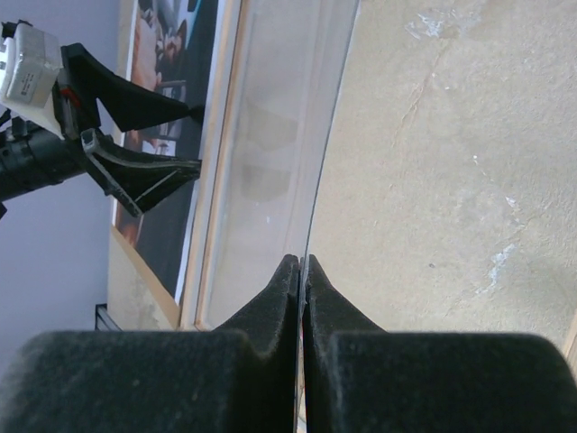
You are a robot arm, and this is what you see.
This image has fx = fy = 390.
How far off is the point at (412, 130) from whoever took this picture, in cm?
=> 21.9 centimetres.
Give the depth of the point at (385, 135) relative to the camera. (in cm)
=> 23.4 centimetres.
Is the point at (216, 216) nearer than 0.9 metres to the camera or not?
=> Yes.
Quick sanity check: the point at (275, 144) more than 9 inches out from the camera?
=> Yes.
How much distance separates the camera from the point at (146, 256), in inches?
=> 21.4 inches.
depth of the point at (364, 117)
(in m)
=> 0.246 metres.
